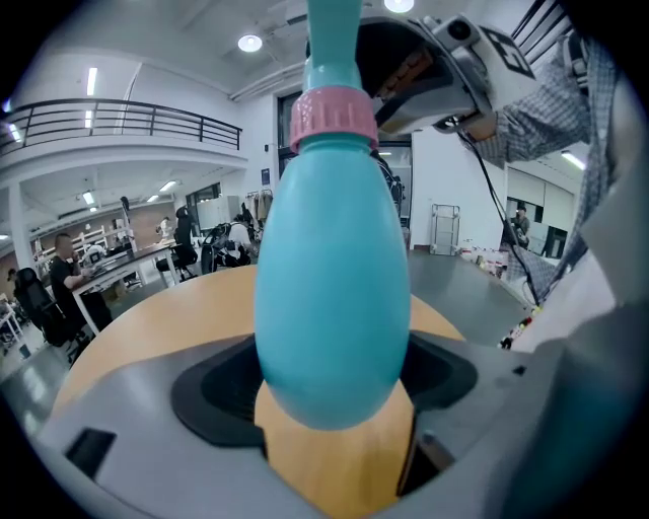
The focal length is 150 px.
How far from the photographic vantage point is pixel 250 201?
426.7 centimetres

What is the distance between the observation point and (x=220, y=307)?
385 mm

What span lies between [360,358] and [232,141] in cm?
609.4

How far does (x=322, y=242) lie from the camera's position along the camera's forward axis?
0.159 ft

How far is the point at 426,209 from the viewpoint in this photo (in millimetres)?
3176

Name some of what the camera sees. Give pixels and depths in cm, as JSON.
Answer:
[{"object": "bottle", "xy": [331, 294], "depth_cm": 4.8}, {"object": "pink collar", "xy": [333, 118], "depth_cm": 4.7}]

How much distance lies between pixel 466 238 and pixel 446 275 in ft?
5.525

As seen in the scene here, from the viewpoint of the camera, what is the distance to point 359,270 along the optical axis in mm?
48

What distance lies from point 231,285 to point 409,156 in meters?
4.509

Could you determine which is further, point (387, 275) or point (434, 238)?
point (434, 238)

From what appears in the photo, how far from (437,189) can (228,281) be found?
415.5 cm

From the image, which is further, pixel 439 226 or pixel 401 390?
pixel 439 226

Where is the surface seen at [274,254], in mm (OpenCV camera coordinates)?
(-19, -1, 53)

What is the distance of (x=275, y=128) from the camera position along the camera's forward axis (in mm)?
3689

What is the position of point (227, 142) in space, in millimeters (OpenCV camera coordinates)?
(-3111, -3624, 3583)

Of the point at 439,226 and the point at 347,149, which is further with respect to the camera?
the point at 439,226

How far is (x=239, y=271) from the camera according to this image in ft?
2.107

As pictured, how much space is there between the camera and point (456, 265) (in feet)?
8.554
